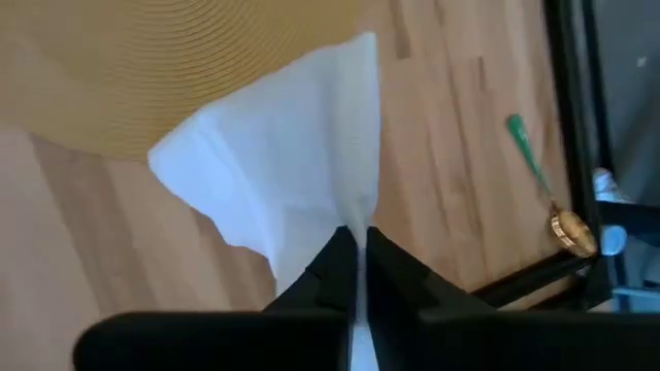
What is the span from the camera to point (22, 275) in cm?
27.1

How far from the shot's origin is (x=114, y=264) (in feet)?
0.946

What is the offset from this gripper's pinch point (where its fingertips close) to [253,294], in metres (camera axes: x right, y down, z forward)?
(-0.085, 0.087, 0.214)

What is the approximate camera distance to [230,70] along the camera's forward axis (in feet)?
0.983

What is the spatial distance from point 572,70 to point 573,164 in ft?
0.376

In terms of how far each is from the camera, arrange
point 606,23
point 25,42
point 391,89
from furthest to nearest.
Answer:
point 606,23 > point 391,89 > point 25,42

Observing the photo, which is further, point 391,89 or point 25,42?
point 391,89

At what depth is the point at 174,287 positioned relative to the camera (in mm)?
299

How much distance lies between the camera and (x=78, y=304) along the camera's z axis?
28.3 centimetres

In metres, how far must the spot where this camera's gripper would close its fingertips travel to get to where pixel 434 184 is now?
0.287

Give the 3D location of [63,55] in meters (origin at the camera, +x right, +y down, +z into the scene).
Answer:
(-0.212, -0.103, 0.264)

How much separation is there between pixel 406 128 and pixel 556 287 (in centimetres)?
29.7

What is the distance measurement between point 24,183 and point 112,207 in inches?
2.55

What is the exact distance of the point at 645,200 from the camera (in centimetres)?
153.4

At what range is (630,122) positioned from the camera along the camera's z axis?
1467mm

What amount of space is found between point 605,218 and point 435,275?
4.769 feet

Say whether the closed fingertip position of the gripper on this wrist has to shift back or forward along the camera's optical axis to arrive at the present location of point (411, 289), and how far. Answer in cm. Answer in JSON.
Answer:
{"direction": "back", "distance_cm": 4.4}

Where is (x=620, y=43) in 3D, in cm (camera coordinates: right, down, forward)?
(122.2, -59.5, 141.0)

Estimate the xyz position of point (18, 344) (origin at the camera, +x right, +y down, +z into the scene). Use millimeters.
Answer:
(-255, 131, 273)

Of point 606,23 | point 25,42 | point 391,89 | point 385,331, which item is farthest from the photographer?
point 606,23

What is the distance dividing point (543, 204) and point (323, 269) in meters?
0.447

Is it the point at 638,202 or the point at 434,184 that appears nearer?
the point at 434,184

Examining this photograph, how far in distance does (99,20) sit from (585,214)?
56.2 centimetres

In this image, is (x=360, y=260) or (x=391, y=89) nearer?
(x=360, y=260)

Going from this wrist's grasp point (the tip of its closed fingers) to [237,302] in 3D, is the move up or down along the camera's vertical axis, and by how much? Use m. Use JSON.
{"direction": "down", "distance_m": 0.094}

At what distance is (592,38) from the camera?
1.366 meters

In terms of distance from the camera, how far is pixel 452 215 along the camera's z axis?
0.387 m
